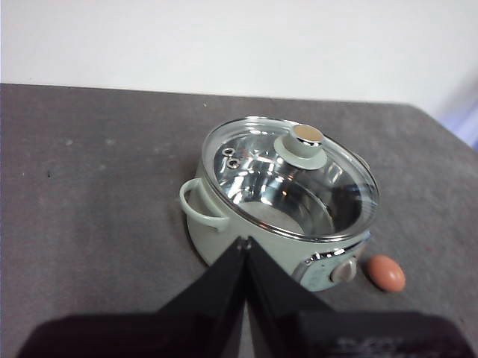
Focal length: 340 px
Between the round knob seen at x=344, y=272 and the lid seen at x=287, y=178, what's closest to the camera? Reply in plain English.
In this photo, of the round knob seen at x=344, y=272 and the lid seen at x=287, y=178, the one closer to the camera is the round knob.
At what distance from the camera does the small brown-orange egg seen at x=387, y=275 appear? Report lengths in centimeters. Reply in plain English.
Measured from the camera, the small brown-orange egg seen at x=387, y=275 is 48.4 cm away.
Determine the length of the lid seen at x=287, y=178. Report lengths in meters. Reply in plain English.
End to end, the lid seen at x=287, y=178 spans about 0.234 m.
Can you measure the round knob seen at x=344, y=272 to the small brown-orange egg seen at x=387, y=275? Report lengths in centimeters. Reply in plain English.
The direct distance between the round knob seen at x=344, y=272 and the small brown-orange egg seen at x=387, y=275 works out to 12.9 cm.
